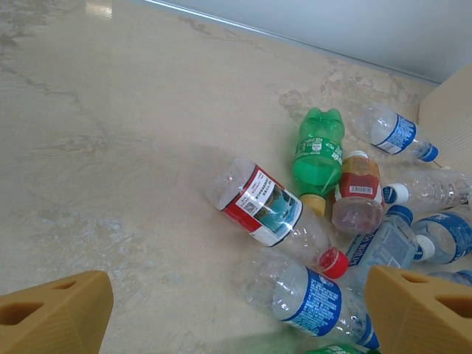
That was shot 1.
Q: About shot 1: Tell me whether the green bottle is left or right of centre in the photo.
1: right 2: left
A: 1: right
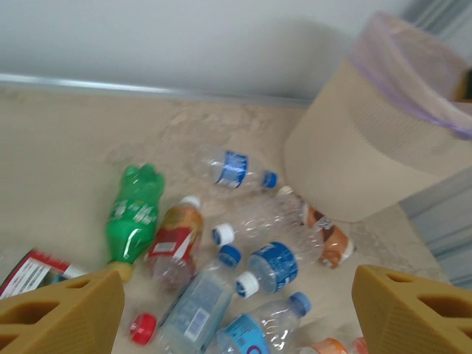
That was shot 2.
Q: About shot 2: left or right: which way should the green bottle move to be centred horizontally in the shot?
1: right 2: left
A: 1: right
